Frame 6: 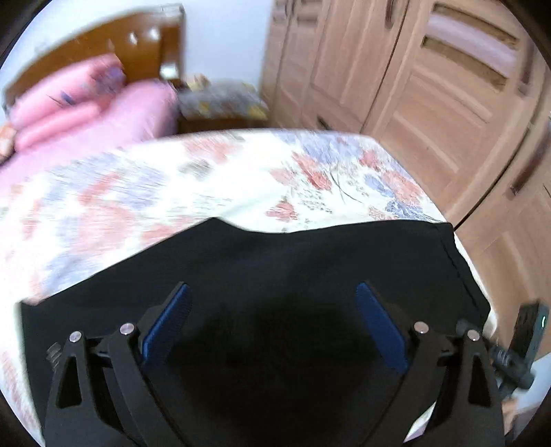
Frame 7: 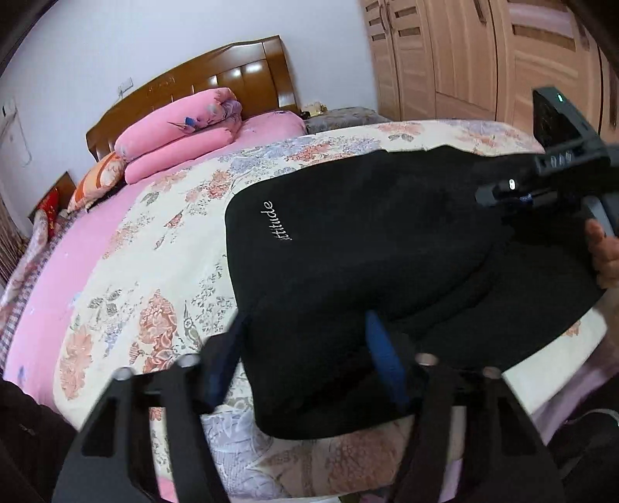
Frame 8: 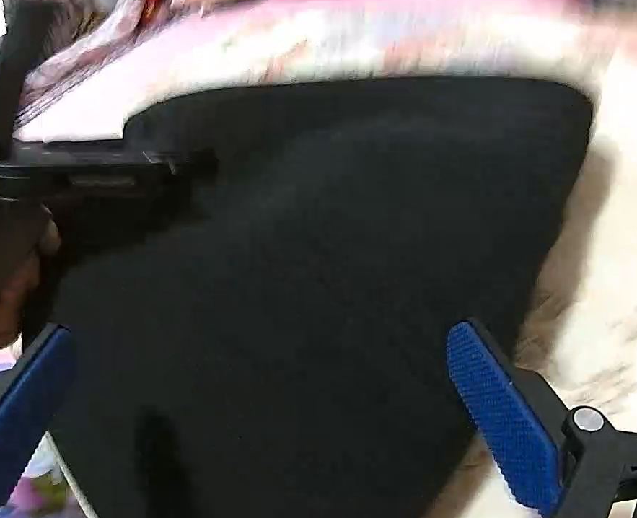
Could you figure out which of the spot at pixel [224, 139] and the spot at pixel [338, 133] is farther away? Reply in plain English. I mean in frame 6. I think the spot at pixel [338, 133].
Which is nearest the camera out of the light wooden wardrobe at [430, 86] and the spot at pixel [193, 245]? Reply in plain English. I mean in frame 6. The spot at pixel [193, 245], I think.
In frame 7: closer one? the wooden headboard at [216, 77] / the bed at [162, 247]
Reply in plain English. the bed
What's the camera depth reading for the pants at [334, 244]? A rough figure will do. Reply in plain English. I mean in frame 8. Somewhere near 7 in.
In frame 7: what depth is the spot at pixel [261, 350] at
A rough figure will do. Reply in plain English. Estimated at 4 in.
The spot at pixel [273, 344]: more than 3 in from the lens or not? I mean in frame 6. yes
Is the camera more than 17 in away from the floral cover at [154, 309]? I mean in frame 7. no
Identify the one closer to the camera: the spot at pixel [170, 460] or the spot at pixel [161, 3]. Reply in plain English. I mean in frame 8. That would be the spot at pixel [170, 460].
